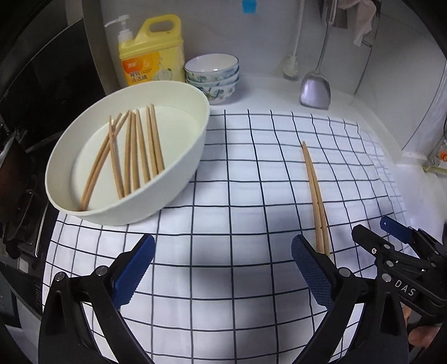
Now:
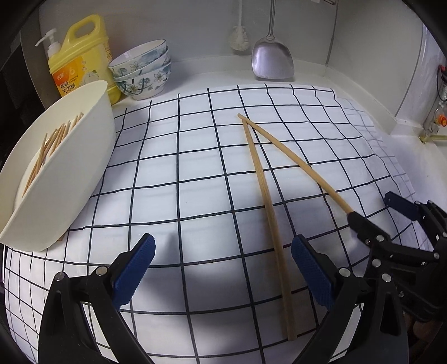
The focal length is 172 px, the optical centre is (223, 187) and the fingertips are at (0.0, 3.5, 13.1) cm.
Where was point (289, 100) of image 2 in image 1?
[326, 130]
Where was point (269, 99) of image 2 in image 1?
[313, 127]
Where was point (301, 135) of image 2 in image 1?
[332, 159]
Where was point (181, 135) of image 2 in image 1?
[253, 147]
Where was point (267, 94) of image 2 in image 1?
[312, 123]
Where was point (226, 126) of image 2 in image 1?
[284, 146]
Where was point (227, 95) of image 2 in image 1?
[284, 119]
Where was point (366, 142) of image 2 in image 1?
[375, 169]
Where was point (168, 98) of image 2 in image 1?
[239, 111]
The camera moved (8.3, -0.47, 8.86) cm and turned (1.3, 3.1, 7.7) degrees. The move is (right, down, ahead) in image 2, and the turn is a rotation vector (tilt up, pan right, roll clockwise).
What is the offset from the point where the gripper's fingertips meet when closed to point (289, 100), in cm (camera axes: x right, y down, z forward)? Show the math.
Match in image 1: (326, 130)
Lens distortion: too large to triangulate
Depth ≈ 23.7 cm
Right of the camera ≈ 10.6 cm
Down from the camera ≈ -13.9 cm
Offset = (right, down, depth) - fingertips = (10.6, -13.9, 23.7) - (0.0, 3.5, 13.1) = (10.6, -17.4, 10.6) cm
Would closing now pinch that exact spot? no
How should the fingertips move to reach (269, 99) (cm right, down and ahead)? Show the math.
Match in image 1: (313, 127)
Lens distortion: too large to triangulate
Depth ≈ 23.7 cm
Right of the camera ≈ 7.1 cm
Down from the camera ≈ -13.8 cm
Offset = (right, down, depth) - fingertips = (7.1, -13.8, 23.7) - (0.0, 3.5, 13.1) = (7.1, -17.3, 10.6) cm
Would closing now pinch that exact spot? no
